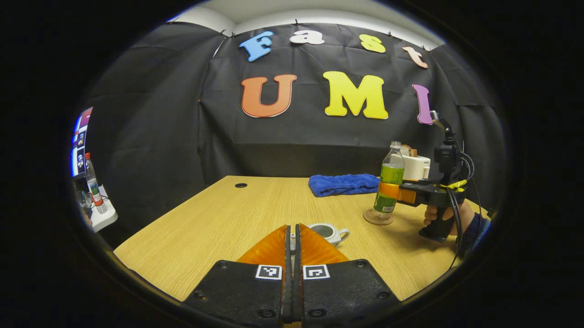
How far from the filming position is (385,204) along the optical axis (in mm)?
276

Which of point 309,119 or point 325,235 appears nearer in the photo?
point 325,235

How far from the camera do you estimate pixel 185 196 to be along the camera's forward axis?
2.063 ft

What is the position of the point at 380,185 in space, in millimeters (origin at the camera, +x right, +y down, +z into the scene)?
(209, 49, 292)

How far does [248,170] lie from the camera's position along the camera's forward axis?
738 millimetres

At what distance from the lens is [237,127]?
69.2 cm

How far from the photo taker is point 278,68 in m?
0.638

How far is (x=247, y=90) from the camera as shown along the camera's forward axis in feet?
2.184

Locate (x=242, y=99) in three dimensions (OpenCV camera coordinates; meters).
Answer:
(-0.259, -0.413, 0.675)

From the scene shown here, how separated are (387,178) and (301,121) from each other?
0.504 metres

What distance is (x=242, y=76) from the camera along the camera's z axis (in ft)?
2.159

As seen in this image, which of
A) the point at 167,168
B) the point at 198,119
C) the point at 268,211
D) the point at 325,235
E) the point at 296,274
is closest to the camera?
the point at 296,274

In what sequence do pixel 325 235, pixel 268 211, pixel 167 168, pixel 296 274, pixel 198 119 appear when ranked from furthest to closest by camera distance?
pixel 198 119, pixel 167 168, pixel 268 211, pixel 325 235, pixel 296 274

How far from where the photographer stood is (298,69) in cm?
63.0

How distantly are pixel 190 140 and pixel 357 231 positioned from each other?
850mm

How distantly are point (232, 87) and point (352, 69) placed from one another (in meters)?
0.685

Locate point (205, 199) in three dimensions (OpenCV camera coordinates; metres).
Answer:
(-0.290, 0.127, 0.425)

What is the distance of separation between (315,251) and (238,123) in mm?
737

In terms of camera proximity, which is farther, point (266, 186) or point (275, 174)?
point (275, 174)

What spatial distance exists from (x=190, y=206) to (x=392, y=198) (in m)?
0.558

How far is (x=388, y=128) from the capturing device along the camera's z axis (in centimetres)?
61.1

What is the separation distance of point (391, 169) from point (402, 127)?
565 mm

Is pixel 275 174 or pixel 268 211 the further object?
pixel 275 174
